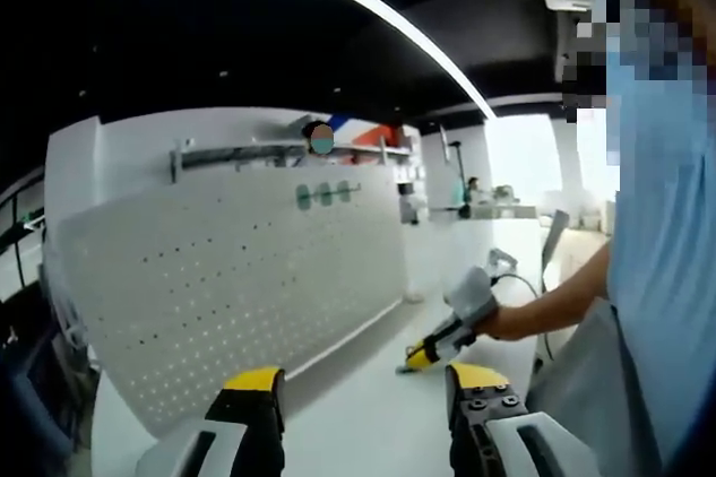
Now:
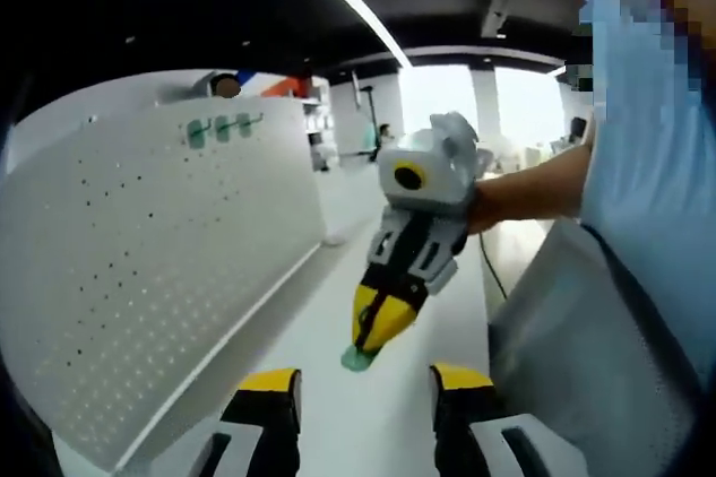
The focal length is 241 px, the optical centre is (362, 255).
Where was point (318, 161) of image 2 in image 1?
[408, 212]
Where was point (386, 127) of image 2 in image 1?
[474, 180]
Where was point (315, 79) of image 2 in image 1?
[405, 129]
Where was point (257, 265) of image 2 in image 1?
[344, 310]
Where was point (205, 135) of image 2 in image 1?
[311, 199]
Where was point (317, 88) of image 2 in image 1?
[408, 138]
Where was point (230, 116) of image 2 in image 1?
[332, 186]
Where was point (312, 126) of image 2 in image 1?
[404, 175]
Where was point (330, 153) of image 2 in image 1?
[421, 204]
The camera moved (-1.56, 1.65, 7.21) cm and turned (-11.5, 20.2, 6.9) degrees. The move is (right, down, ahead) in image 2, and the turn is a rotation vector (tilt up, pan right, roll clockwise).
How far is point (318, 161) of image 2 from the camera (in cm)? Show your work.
In image 1: (408, 212)
Lens distortion: too large to triangulate
Depth by eye: about 378.6 cm
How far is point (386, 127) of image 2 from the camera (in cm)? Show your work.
In image 1: (474, 180)
Lens distortion: too large to triangulate
Depth by eye: about 428.6 cm
